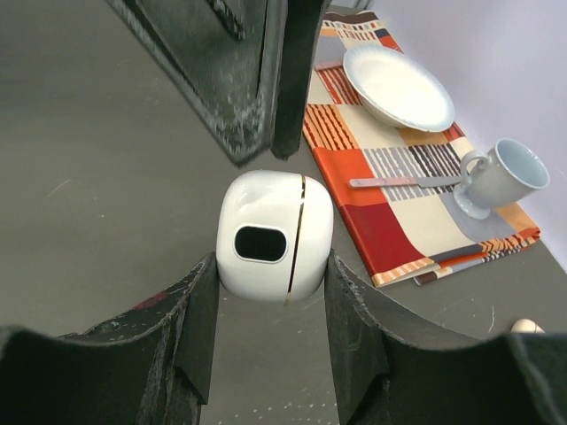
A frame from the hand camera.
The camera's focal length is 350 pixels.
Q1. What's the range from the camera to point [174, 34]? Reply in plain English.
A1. About 99 millimetres from the camera.

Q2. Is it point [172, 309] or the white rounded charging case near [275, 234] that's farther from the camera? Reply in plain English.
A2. Looks like the white rounded charging case near [275, 234].

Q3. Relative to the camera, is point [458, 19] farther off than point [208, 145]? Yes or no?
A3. Yes

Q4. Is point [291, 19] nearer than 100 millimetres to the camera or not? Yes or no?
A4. No

